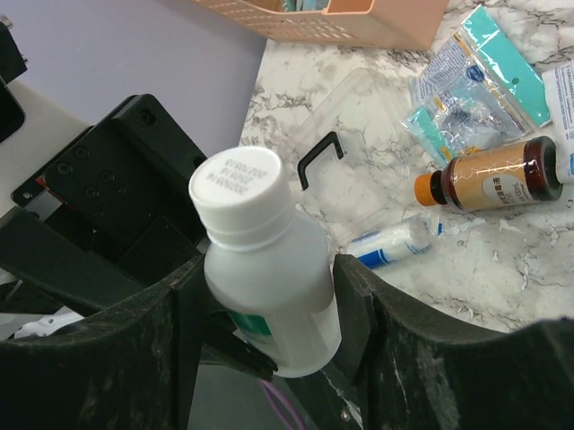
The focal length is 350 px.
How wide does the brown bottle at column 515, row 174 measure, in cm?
About 4.1cm.
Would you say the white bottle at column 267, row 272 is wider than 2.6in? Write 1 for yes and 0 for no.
0
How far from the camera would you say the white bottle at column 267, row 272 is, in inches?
I'd estimate 4.6in.
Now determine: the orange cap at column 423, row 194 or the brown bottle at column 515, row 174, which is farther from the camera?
That's the orange cap.
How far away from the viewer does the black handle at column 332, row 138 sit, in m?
About 0.415m from the camera.
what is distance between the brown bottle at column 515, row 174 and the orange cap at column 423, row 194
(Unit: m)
I get 0.075m.
